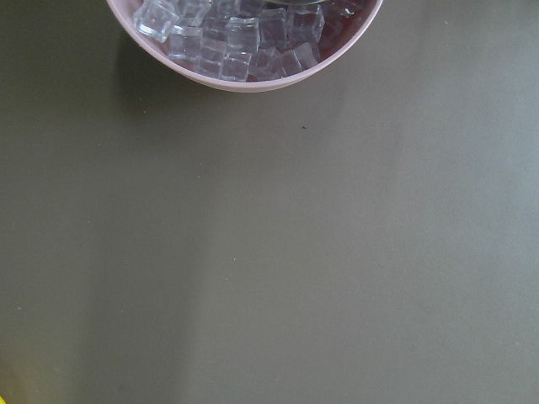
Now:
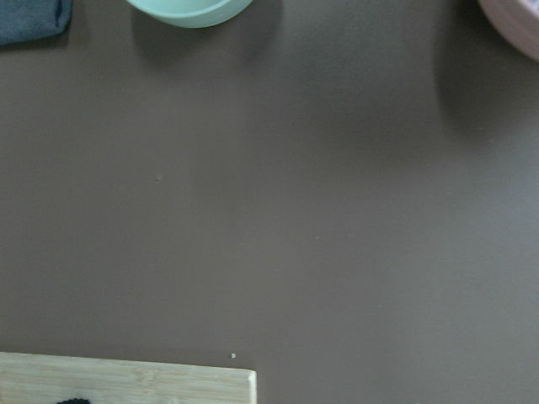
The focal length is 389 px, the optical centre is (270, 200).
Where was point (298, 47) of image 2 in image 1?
out of view
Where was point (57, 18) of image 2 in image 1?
out of view
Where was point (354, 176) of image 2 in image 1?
out of view
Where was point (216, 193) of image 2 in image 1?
out of view
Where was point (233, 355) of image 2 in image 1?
out of view
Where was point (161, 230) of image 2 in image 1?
out of view
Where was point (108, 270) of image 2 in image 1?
out of view
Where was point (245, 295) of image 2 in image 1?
out of view
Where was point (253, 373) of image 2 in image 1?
out of view
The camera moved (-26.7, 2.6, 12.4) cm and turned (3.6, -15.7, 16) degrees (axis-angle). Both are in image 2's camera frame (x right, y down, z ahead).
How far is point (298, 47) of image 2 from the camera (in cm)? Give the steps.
In image 1: out of view, so can't triangulate
Estimated depth ≈ 29.7 cm
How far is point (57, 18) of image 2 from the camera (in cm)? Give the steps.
In image 1: out of view, so can't triangulate
Estimated depth ≈ 34.0 cm
